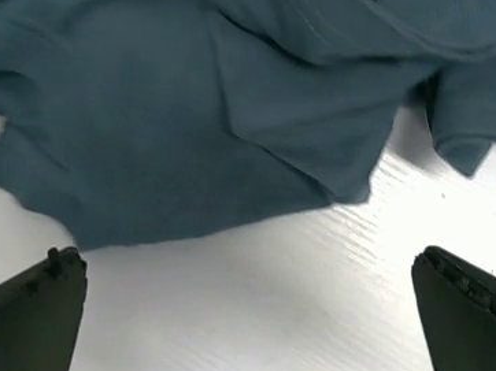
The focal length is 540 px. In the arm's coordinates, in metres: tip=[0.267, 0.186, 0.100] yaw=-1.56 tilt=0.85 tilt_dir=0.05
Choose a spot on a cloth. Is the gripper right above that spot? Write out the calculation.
Cloth: at (197, 26)
Where the gripper would land: (258, 225)
Error right in the picture: about -0.025 m
Error up in the picture: about 0.088 m
Picture right, in the arm's axes = (cos(yaw), sin(yaw)) = (cos(-1.56), sin(-1.56)) = (0.011, -1.000)
Picture up, in the arm's axes = (-sin(yaw), cos(yaw)) = (1.000, 0.011)
Move = error right * picture right + error up * picture up = -0.025 * (0.011, -1.000) + 0.088 * (1.000, 0.011) = (0.088, 0.026) m
Goal = tip + move = (0.267, 0.186) + (0.088, 0.026) = (0.355, 0.212) m
Length of the move = sqrt(0.088^2 + 0.026^2) = 0.092 m
Lined up (within 0.02 m)? 0.092 >= 0.02, so no
